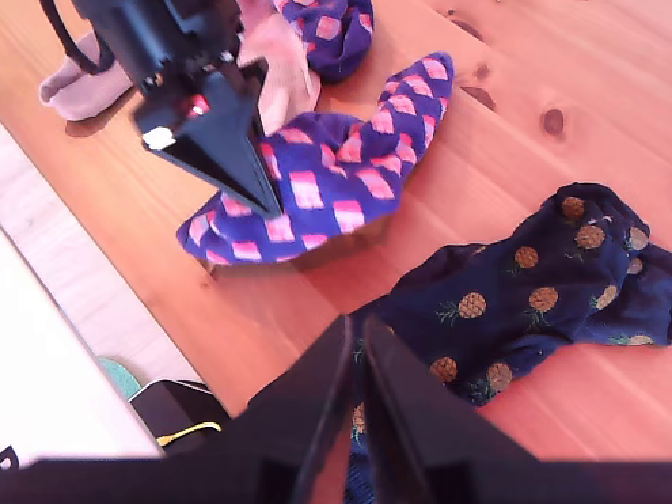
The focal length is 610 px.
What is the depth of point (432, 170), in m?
0.429
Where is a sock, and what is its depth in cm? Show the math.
Position in the image: (340, 167)
Opposite edges: (299, 115), (352, 230)
Span in pixels = sqrt((352 - 299)**2 + (230 - 115)**2) = 127 px
Real span ~ 7.5 cm
Depth = focal length * real span / span in pixels = 610 * 7.5 / 127 = 36.0 cm
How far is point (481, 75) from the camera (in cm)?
47.0
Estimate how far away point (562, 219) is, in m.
0.377
